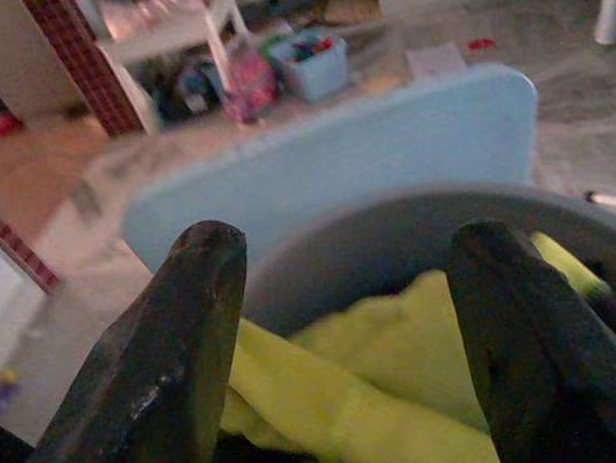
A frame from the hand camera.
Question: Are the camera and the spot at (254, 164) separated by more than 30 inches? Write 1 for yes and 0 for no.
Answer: 0

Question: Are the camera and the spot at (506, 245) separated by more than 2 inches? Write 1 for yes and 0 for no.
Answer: 1

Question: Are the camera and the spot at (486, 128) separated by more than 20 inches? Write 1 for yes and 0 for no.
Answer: 0

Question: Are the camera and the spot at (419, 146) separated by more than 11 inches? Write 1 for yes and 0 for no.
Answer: 1

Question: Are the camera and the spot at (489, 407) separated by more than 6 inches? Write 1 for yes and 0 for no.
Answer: 0

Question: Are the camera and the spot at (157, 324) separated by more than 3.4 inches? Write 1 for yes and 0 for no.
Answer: 0

